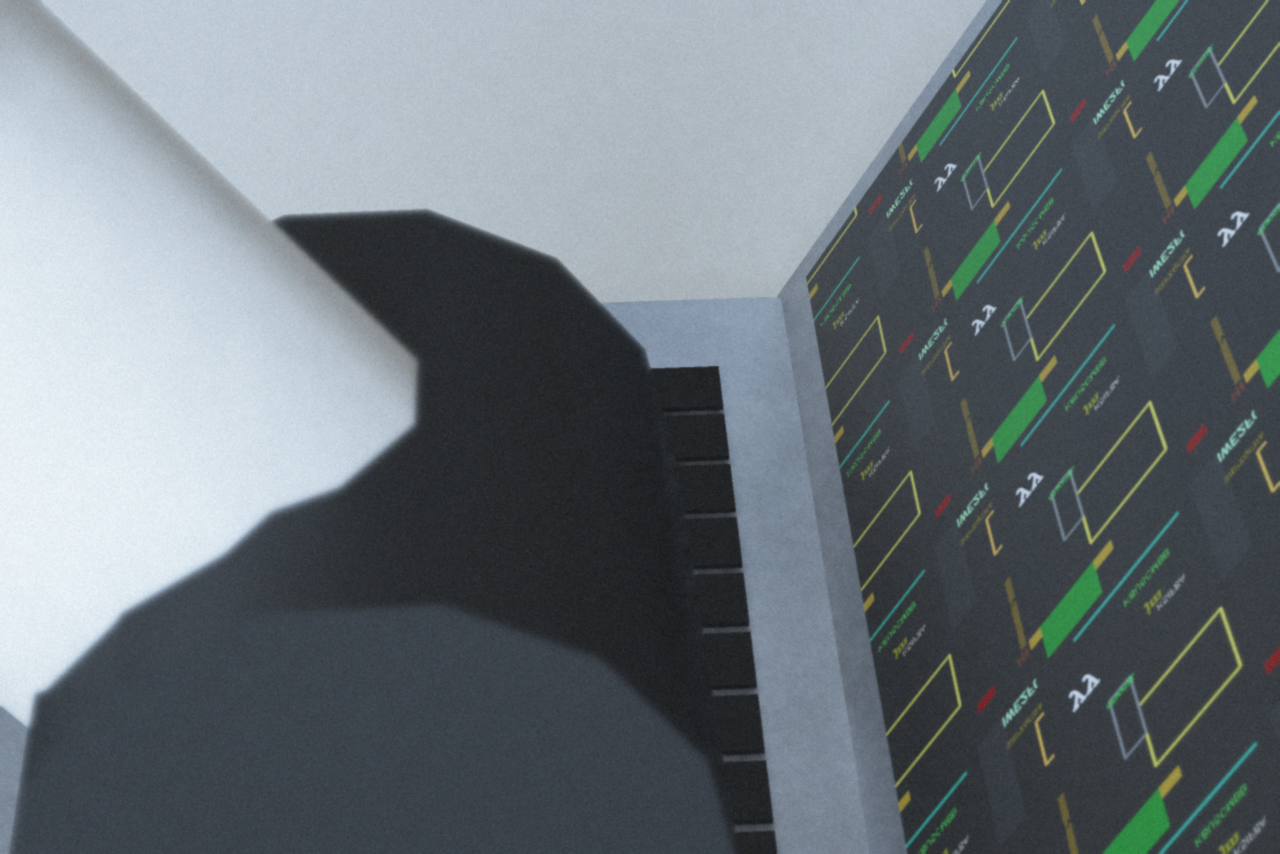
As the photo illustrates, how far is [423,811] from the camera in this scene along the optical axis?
0.241 m

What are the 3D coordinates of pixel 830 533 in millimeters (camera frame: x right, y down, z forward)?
(36, 20, 593)

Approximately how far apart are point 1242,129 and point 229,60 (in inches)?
14.45

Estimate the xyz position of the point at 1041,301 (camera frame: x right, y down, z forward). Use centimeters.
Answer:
(7.1, -2.2, 55.2)

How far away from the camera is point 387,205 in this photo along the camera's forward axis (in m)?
0.742

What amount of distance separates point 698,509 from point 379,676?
0.372m

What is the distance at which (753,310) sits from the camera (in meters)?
0.672

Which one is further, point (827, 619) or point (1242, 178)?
point (827, 619)

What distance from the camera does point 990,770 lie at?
49.1 cm

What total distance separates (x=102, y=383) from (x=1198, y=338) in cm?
28.9

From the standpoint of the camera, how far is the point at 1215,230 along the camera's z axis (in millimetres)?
504

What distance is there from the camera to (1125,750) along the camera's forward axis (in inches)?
17.94

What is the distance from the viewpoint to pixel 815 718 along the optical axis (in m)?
0.549

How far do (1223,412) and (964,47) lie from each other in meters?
0.187

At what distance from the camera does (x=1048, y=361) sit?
53.9 cm

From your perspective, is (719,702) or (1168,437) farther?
(719,702)

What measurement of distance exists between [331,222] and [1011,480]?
266 millimetres

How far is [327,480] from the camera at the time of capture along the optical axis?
0.800 ft

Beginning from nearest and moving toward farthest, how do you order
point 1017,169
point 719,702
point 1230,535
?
point 1230,535 → point 719,702 → point 1017,169

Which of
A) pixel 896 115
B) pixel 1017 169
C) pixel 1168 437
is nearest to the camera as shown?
pixel 1168 437

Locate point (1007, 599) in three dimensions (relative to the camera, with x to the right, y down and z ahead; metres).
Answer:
(0.060, 0.028, 0.512)

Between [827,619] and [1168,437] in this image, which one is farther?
[827,619]

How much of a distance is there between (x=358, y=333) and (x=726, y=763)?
0.961 ft
